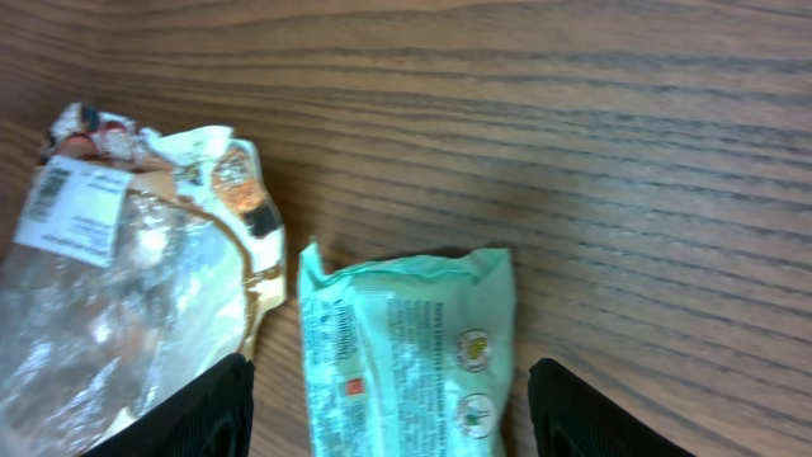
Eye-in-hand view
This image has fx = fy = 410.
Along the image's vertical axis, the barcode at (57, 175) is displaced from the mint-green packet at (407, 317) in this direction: up.
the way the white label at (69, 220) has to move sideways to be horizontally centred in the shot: right.
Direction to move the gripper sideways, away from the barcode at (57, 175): right.
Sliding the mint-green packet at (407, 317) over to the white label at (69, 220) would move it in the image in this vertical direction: up.
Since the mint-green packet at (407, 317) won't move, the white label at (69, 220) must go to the right in the image to meet it.
